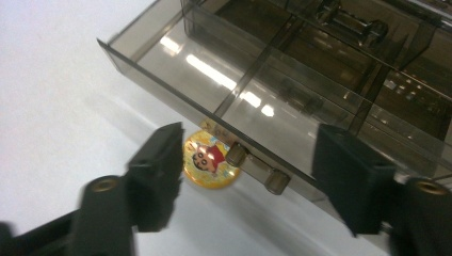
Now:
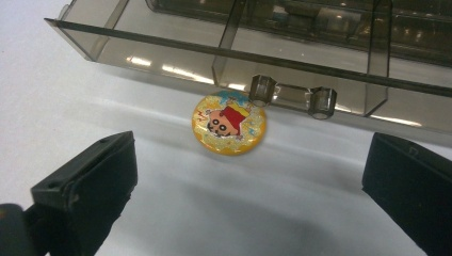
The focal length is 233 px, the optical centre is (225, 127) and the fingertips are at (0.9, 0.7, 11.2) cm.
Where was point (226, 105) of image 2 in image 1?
[214, 144]
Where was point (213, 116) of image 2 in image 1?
[200, 150]
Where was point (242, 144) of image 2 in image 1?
[214, 181]
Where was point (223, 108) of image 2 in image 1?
[211, 145]
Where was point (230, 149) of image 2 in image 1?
[203, 182]
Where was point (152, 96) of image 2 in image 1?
[160, 112]
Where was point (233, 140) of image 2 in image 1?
[209, 175]
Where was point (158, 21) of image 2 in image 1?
[189, 47]
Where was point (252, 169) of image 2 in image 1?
[215, 203]
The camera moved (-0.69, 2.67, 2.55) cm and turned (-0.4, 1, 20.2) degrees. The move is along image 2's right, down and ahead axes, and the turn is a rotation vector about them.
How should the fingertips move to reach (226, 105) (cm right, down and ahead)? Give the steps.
In image 1: (214, 144)
Lens distortion: small
Without the rotation = (214, 144) rotated by (0.4, -1, -20.2) degrees = (216, 146)
Parallax in y = 146 − 105 = 41 px
Pixels from centre = 146 − 127 = 19 px
Depth = (focal length × move down − pixels from centre × move ahead) / parallax = (233 × 2.67 − 19 × 2.55) / 41 = (622.11 − 48.45) / 41 = 573.66 / 41 = 14.0 cm
Right of the camera = (x − centre x) × depth / focal length = (226 − 225) × 14.0 / 233 = 0.1 cm
Down from the camera = (y − centre y) × depth / focal length = (105 − 127) × 14.0 / 233 = -1.3 cm
From the fingertips = (right, down, depth) − fingertips = (0.1, -1.3, 14.0) − (0.9, 0.7, 11.2) = (-0.8, -2.0, 2.8) cm
Between the fingers? no
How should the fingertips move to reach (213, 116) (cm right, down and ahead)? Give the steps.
In image 1: (200, 150)
Lens distortion: small
Without the rotation = (200, 150) rotated by (0.4, -1, -20.2) degrees = (205, 156)
Parallax in y = 156 − 116 = 40 px
Pixels from centre = 156 − 127 = 29 px
Depth = (focal length × move down − pixels from centre × move ahead) / parallax = (233 × 2.67 − 29 × 2.55) / 40 = (622.11 − 73.95) / 40 = 548.16 / 40 = 13.7 cm
Right of the camera = (x − centre x) × depth / focal length = (213 − 225) × 13.7 / 233 = -0.7 cm
Down from the camera = (y − centre y) × depth / focal length = (116 − 127) × 13.7 / 233 = -0.6 cm
From the fingertips = (right, down, depth) − fingertips = (-0.7, -0.6, 13.7) − (0.9, 0.7, 11.2) = (-1.6, -1.3, 2.5) cm
Between the fingers? no
